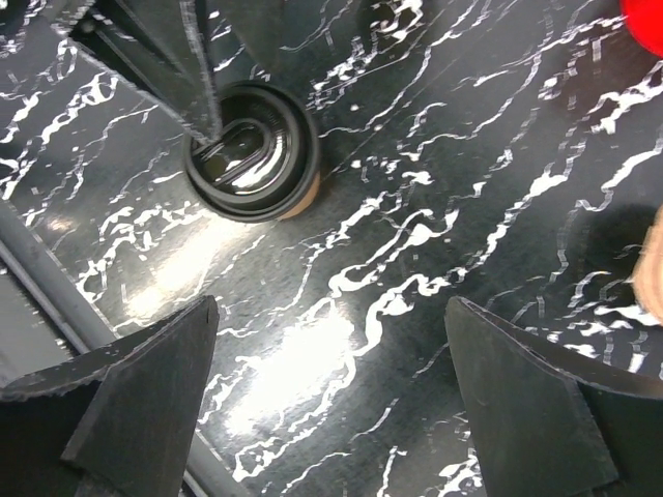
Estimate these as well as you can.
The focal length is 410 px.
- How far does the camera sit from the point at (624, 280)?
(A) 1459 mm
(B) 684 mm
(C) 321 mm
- (C)
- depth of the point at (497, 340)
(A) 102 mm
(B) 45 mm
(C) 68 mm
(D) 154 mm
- (A)
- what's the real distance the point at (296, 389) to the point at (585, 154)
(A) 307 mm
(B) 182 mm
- (A)
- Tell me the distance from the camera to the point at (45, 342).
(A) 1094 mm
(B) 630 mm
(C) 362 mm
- (C)
